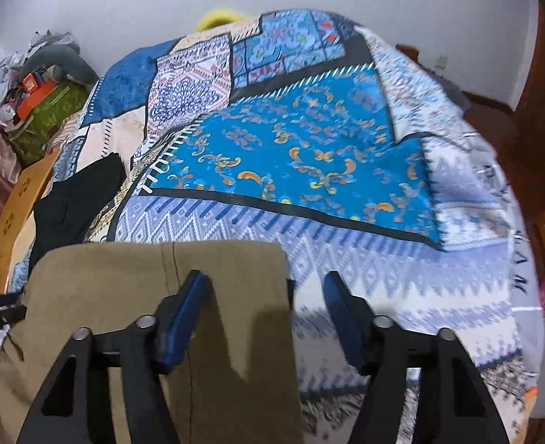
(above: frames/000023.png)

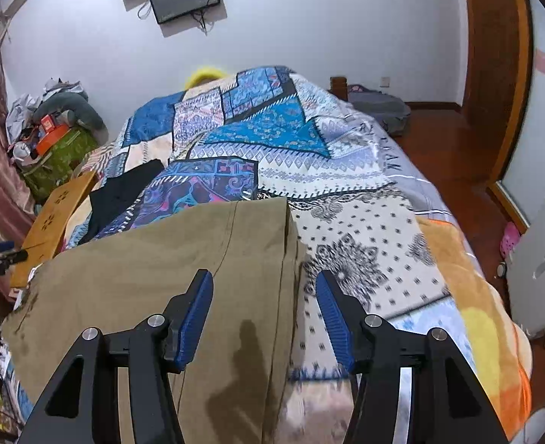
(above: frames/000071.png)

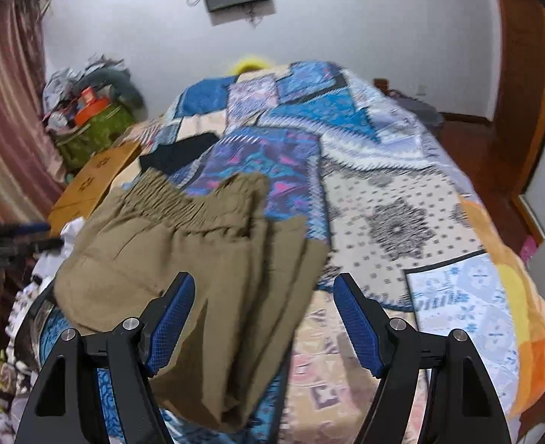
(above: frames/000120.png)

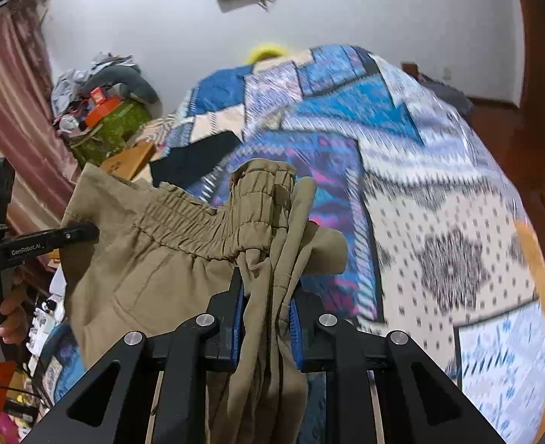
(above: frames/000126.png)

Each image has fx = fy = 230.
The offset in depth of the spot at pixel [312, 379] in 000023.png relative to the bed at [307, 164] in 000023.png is -4.8 centimeters.
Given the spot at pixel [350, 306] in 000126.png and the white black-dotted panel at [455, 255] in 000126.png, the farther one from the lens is the white black-dotted panel at [455, 255] in 000126.png.
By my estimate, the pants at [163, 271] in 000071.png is 21.1 centimeters from the camera.
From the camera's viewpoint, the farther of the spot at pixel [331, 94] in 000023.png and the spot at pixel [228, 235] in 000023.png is the spot at pixel [331, 94] in 000023.png.
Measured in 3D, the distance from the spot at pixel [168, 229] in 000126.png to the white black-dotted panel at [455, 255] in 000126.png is 30.6 centimeters.
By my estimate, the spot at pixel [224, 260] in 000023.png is 12.4 centimeters from the camera.
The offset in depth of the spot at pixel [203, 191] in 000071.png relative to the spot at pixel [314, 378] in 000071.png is 17.9 centimeters.
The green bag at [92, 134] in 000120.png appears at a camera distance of 116.3 centimeters.
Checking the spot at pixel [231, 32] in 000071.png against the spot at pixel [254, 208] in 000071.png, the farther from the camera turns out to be the spot at pixel [231, 32] in 000071.png.
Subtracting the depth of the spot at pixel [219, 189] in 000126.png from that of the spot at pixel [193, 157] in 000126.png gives 23.8 centimeters.
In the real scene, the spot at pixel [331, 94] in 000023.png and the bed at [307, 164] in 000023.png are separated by 16.0 centimeters, point to point.
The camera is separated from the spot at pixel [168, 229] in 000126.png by 19.0 centimeters.
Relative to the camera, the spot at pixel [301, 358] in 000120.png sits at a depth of 14.1 centimeters.
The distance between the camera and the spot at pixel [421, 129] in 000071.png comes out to 133.5 centimeters.
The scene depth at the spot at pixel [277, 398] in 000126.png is 7.5 centimeters.
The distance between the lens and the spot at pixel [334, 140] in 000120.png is 42.0 centimeters.
